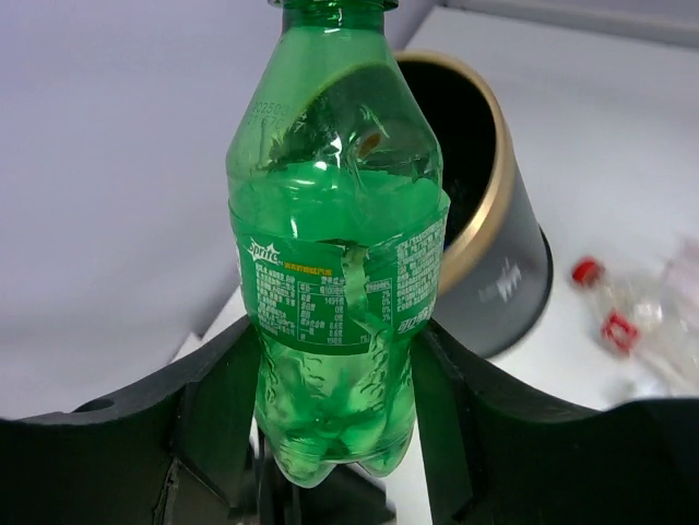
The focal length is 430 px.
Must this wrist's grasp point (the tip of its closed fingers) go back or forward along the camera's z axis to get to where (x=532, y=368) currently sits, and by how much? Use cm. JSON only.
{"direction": "forward", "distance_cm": 32.1}

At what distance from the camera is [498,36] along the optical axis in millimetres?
646

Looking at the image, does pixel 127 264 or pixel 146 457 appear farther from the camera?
pixel 127 264

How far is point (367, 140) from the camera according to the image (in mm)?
99

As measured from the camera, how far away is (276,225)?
10.0 cm

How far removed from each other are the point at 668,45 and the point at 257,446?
25.01 inches

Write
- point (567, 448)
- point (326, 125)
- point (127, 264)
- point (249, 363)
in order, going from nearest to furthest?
point (567, 448)
point (326, 125)
point (249, 363)
point (127, 264)

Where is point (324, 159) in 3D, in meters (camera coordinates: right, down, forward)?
(-0.006, -0.024, 0.098)

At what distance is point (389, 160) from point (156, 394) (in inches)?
2.74

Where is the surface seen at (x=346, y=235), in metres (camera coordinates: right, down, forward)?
(-0.001, -0.007, 0.098)

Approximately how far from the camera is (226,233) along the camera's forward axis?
691 mm

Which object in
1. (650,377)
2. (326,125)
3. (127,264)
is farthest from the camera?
(127,264)

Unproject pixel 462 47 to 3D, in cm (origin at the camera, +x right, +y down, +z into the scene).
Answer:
(17.4, -34.1, 67.1)

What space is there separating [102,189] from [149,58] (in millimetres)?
168

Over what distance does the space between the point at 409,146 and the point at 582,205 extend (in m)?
0.476

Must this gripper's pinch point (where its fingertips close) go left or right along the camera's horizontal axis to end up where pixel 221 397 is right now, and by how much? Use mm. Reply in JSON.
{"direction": "left", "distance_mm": 25}

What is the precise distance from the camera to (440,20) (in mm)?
713

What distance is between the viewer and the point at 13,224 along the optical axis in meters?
0.487

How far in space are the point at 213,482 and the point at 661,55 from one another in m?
0.660

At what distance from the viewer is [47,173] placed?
0.485 m

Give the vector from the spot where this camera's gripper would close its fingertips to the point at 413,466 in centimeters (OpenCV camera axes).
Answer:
(7.7, 21.2, 34.7)

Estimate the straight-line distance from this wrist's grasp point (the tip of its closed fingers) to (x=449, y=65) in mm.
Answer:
259

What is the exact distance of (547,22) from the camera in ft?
2.020

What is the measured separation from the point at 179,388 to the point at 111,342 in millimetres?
666

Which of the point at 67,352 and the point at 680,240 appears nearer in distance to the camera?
the point at 680,240

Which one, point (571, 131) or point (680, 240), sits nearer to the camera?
point (680, 240)

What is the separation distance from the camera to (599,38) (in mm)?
564
